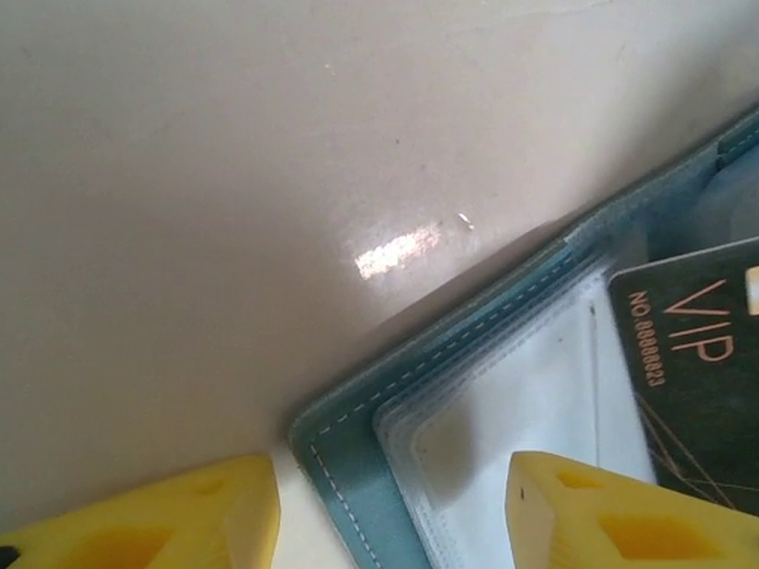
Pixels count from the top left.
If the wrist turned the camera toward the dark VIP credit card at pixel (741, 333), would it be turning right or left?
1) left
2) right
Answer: 2
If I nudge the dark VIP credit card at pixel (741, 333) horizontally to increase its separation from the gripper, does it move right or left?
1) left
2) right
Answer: 2
